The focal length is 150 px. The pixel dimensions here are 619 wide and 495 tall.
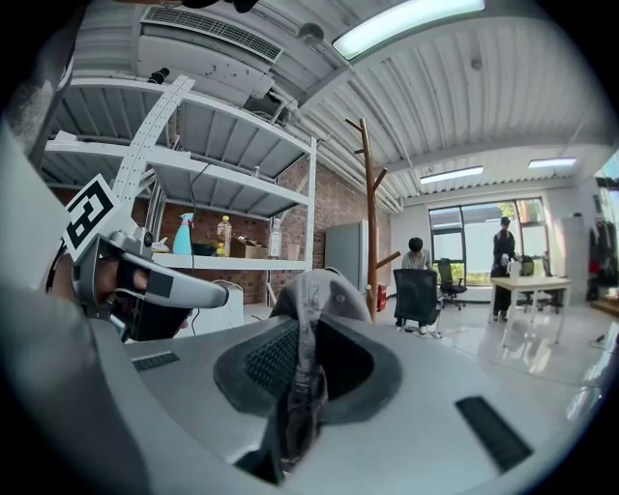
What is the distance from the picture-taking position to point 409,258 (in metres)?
1.778

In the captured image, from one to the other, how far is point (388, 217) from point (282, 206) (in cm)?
392.6

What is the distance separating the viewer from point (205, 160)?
3.265 ft

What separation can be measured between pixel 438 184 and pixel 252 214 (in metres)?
4.080

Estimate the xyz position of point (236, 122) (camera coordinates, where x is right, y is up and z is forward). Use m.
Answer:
(-0.461, 0.761, 0.687)

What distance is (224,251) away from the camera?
25.51 inches

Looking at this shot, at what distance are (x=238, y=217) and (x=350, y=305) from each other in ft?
4.519

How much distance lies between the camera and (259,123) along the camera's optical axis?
718 mm

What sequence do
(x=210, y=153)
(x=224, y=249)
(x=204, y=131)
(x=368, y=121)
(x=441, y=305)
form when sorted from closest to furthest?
(x=224, y=249) → (x=204, y=131) → (x=210, y=153) → (x=441, y=305) → (x=368, y=121)

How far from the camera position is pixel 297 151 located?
101.1 centimetres

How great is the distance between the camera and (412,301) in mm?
1358

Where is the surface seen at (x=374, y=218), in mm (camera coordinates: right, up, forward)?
(225, 91, 486)

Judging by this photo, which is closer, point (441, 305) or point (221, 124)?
point (221, 124)

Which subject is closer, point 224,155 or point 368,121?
point 224,155

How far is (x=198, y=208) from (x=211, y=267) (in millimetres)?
811

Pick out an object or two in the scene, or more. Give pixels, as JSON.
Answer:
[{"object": "grey cap", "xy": [324, 291]}]

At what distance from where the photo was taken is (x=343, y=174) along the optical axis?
2.392m

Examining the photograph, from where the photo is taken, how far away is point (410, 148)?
1.921 metres
